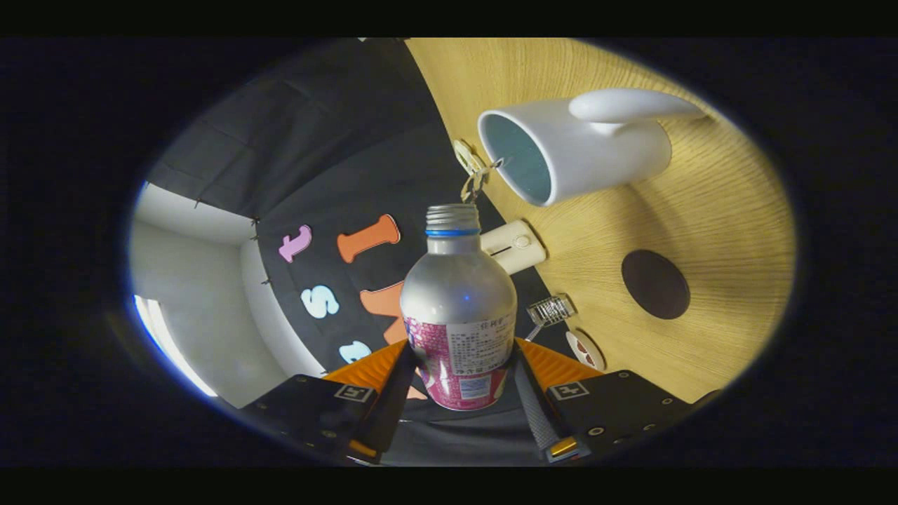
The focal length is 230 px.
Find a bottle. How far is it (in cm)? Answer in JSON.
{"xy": [459, 295], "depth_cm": 10.1}
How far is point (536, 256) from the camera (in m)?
0.480
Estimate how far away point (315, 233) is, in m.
0.935
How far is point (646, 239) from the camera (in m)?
0.158
